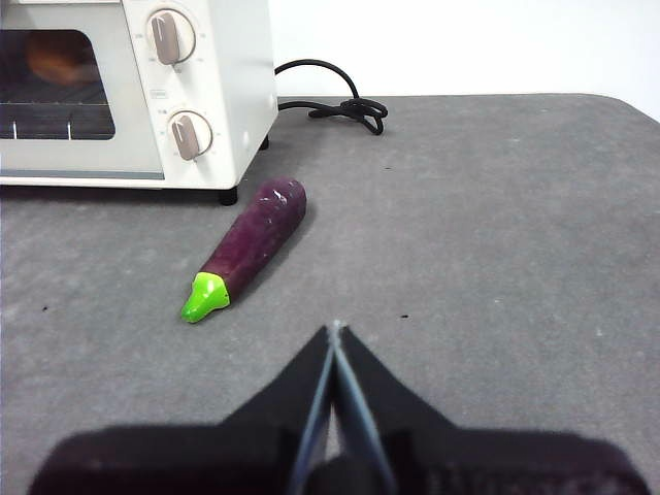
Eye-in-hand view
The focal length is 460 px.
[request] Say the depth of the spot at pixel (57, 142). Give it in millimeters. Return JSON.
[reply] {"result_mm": 404}
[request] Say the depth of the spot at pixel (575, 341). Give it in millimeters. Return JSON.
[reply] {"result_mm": 293}
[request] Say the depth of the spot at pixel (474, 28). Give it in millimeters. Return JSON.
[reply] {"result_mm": 697}
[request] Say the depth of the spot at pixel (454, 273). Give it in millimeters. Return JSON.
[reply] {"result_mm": 352}
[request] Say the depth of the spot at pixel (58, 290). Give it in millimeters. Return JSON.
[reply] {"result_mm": 339}
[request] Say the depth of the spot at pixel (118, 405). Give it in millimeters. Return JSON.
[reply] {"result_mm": 255}
